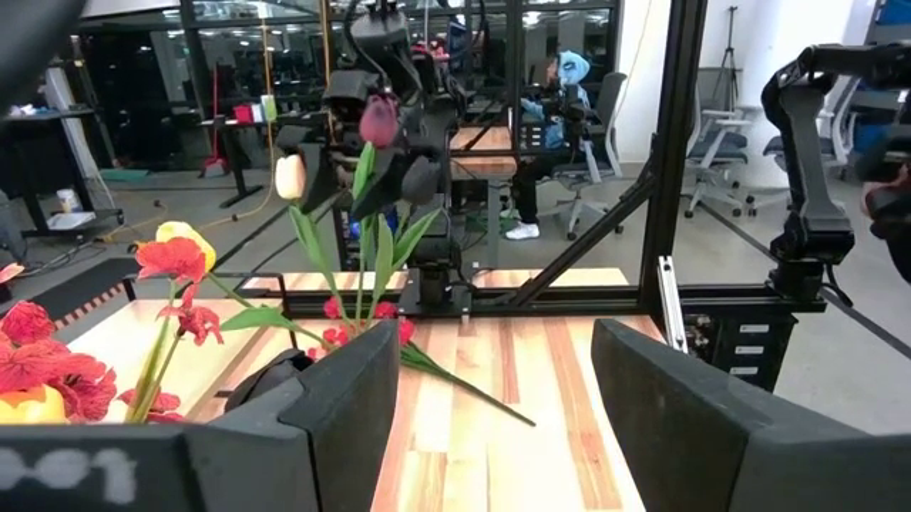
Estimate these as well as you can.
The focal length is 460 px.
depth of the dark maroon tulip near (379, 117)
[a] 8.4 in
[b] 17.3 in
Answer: [b] 17.3 in
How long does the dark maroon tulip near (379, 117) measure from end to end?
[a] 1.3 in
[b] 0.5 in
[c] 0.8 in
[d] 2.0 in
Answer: [d] 2.0 in
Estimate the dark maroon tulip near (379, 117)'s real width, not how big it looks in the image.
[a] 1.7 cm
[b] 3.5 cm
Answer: [b] 3.5 cm
